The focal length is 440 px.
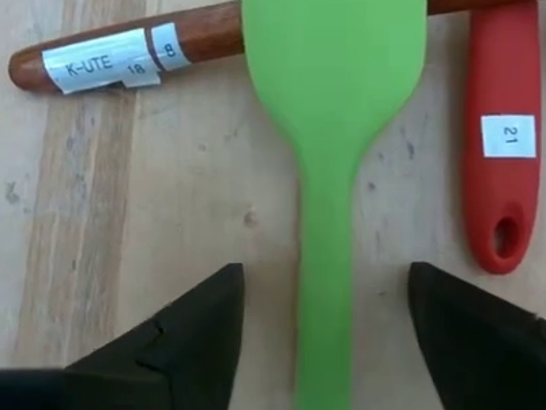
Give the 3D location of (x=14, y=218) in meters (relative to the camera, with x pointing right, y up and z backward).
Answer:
(-0.065, -0.003, -0.111)

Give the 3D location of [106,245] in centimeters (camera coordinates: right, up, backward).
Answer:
(-4.2, -1.0, -11.1)

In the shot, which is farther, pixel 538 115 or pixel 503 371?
pixel 538 115

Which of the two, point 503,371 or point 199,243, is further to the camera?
point 199,243

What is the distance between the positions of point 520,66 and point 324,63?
4.7 centimetres

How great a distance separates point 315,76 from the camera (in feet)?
0.301

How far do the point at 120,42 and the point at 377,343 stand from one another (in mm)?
94

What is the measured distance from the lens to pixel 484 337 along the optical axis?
72 mm

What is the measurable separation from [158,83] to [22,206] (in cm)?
4.6

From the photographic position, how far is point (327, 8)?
0.091m

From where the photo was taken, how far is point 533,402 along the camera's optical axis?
60 millimetres

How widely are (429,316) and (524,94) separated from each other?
5.5cm

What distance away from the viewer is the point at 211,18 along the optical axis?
0.323 ft

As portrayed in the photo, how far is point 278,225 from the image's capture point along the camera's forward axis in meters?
0.111

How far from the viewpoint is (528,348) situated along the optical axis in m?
0.062

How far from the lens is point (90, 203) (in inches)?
4.39

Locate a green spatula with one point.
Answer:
(330,81)
